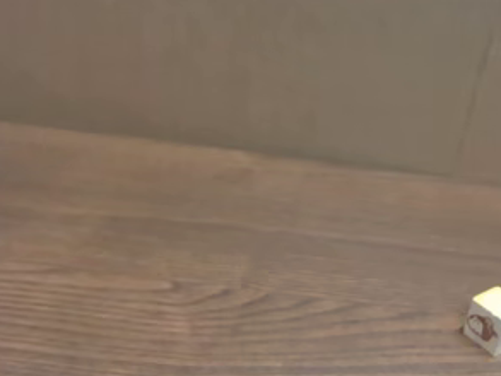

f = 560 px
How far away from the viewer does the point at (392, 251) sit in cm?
45.8 cm
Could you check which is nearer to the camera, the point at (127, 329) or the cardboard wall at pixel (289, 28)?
The point at (127, 329)
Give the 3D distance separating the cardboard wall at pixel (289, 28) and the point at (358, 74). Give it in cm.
8.4 cm
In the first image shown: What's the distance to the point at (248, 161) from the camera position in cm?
60.6 cm
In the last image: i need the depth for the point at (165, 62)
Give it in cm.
61.6 cm
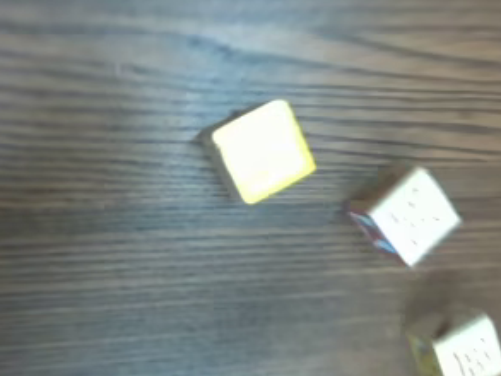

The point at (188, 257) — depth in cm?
23.2 cm
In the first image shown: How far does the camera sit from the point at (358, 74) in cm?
58.5 cm
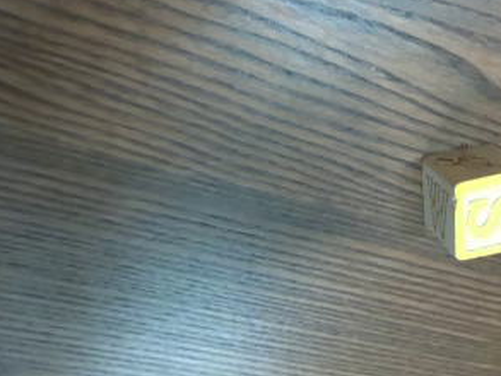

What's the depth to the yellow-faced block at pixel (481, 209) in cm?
17.8 cm
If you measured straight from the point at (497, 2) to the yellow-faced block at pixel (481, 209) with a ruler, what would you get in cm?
7.2 cm
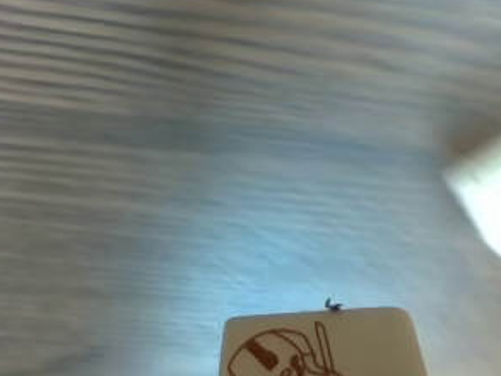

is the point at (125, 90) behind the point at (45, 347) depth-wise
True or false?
False
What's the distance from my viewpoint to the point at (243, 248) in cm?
19.3 cm
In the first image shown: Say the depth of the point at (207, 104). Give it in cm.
62.6 cm
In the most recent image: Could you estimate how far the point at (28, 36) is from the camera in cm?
17.2 cm
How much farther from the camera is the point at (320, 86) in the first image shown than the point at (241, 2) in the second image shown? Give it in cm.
36.8 cm
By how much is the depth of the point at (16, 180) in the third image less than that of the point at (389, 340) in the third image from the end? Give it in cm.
5.9 cm
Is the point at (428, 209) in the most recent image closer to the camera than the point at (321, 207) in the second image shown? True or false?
True
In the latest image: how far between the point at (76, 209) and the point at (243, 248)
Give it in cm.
5.7 cm
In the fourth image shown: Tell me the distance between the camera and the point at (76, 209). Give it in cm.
19.3 cm
